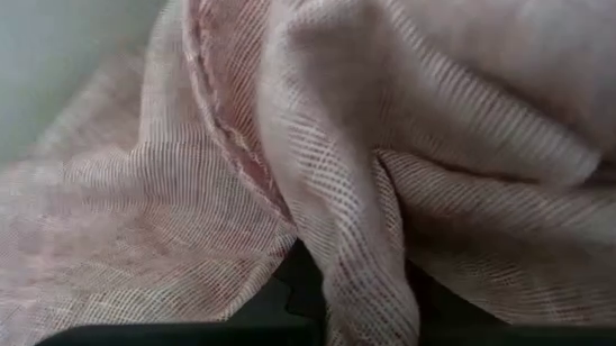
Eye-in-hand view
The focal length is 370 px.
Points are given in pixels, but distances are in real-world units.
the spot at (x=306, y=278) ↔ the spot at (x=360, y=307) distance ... 13 mm
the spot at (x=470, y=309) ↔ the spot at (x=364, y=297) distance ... 18 mm
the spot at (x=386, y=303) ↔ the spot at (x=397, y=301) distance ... 2 mm
